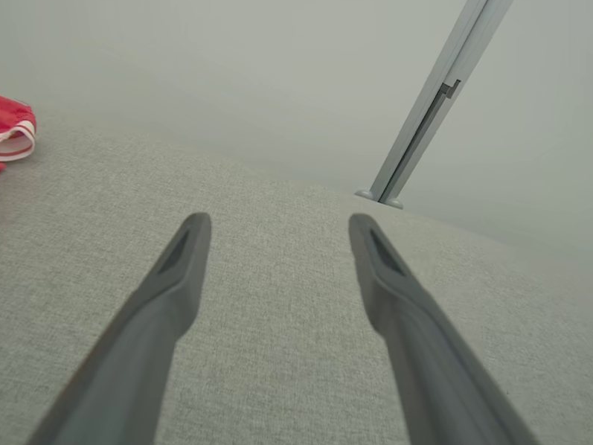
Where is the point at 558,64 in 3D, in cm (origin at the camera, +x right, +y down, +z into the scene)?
(46.1, -27.8, 61.9)

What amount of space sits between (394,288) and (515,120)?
750 millimetres

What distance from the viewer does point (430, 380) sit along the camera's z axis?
6.3cm

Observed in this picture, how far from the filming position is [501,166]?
736 millimetres

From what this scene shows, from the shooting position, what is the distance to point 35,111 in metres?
0.388

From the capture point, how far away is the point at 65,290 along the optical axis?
0.218 metres

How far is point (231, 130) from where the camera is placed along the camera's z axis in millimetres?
716

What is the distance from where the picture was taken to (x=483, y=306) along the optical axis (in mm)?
338

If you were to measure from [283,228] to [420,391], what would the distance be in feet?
0.912

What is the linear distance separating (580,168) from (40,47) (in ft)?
3.540

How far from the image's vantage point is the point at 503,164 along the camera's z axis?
0.733 metres

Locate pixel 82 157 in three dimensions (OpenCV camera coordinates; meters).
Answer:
(-0.204, -0.062, 0.338)

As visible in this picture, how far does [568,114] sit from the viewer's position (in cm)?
66.9

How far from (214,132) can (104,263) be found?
522 millimetres

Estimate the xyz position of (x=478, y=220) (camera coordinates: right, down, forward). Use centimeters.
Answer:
(40.1, -0.4, 81.1)

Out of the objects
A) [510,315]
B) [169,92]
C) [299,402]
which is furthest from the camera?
[169,92]

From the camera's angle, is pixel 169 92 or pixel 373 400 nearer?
pixel 373 400

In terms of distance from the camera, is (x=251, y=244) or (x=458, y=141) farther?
(x=458, y=141)

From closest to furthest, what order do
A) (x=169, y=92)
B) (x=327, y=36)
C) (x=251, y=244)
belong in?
(x=251, y=244)
(x=327, y=36)
(x=169, y=92)

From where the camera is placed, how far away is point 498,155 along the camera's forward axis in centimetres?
72.3

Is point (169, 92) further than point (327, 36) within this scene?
Yes

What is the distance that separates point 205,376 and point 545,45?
736mm

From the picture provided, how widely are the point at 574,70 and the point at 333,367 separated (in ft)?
2.326
